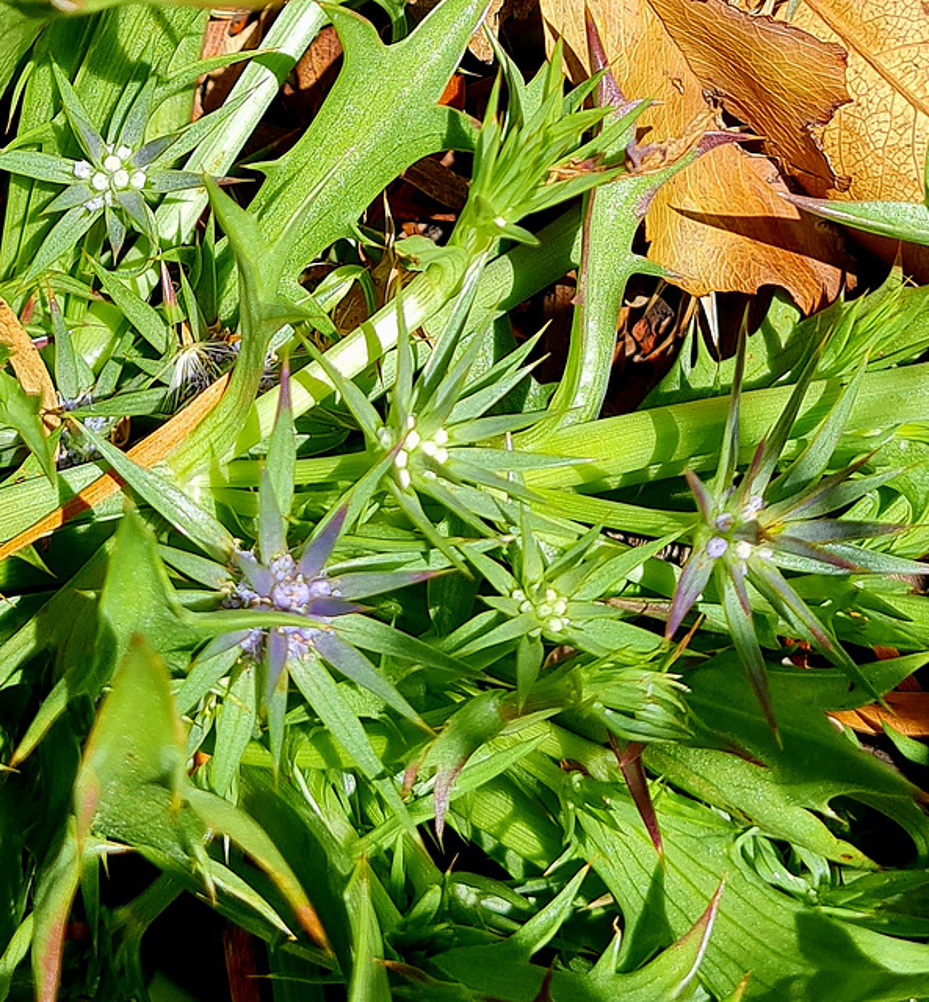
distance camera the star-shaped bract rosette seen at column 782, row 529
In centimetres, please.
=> 15.7 cm
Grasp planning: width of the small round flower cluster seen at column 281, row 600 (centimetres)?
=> 1.1 cm
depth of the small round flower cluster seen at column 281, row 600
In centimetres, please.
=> 14.4 cm
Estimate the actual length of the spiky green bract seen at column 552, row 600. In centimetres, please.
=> 2.4 cm
